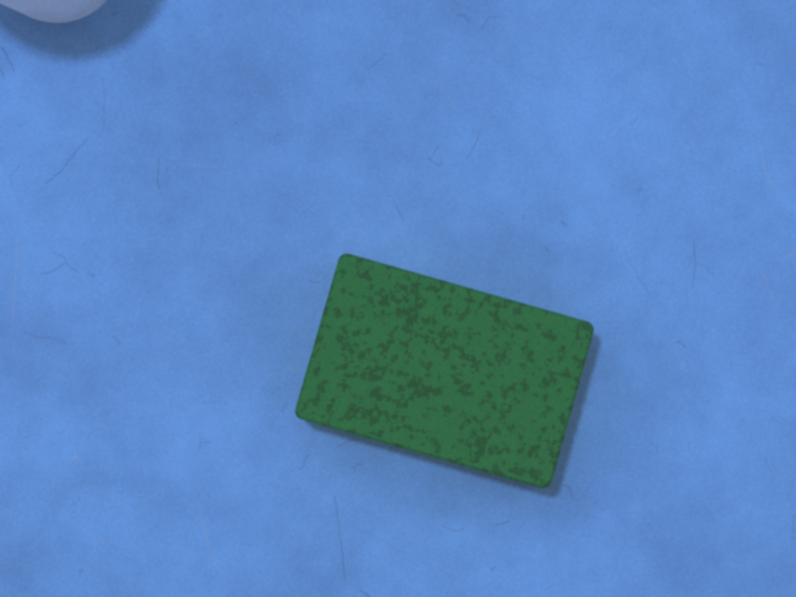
**Question:** Tell me the actual length of the sponge. Roughly is fine. Spell it out.
**Answer:** one hundred three millimetres

**Question:** Edge to edge, how wide is the sponge? Roughly is fine. Spell it out.
**Answer:** sixty-six millimetres

